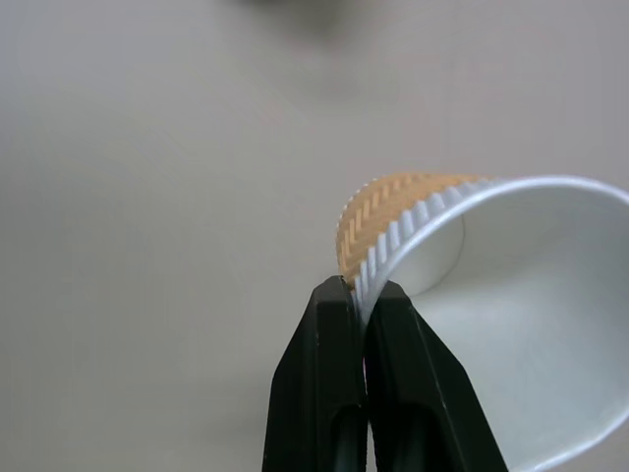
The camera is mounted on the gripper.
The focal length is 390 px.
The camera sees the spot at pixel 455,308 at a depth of 13 cm.
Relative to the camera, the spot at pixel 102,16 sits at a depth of 22 cm.
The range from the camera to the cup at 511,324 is 12 cm.
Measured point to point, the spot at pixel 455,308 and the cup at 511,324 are 2 cm apart.
